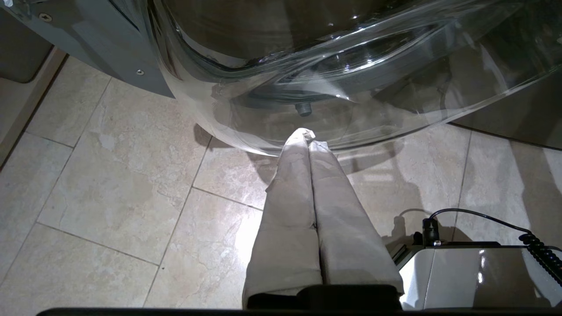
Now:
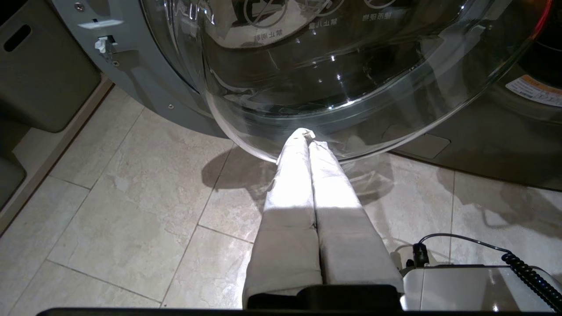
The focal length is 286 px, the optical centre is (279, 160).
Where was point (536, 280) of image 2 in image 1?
[554, 262]
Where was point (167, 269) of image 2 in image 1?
[163, 233]
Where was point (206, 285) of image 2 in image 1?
[204, 249]
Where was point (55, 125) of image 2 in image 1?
[22, 75]
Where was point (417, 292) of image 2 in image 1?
[425, 272]
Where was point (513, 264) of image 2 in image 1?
[530, 244]
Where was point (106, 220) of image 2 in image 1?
[95, 182]
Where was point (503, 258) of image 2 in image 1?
[521, 238]
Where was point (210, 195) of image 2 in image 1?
[205, 155]
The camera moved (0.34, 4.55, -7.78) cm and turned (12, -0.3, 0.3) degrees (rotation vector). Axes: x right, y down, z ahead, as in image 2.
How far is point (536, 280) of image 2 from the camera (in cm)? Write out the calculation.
Match in image 1: (554, 262)
Lens distortion: small
Without the rotation = (554, 262) rotated by (-12, 0.3, -0.3) degrees = (587, 335)
Parallax in y = 335 - 280 = 55 px
Pixels from centre = 335 - 160 = 175 px
Depth = (focal length × move down - pixels from centre × move ahead) / parallax = (286 × 4.55 - 175 × (-7.78)) / 55 = (1301.3 - (-1361.5)) / 55 = 2662.8 / 55 = 48.4 cm
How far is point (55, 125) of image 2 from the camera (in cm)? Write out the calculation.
Match in image 1: (22, 75)
Lens distortion: small
Without the rotation = (22, 75) rotated by (-12, 0.3, -0.3) degrees = (34, 139)
Parallax in x = 34 - 55 = -21 px
Pixels from centre = 34 - 279 = -245 px
Depth = (focal length × move right - pixels from centre × move ahead) / parallax = (286 × 0.34 - (-245) × (-7.78)) / (-21) = (97.24 - 1906.1) / (-21) = -1808.86 / (-21) = 86.1 cm
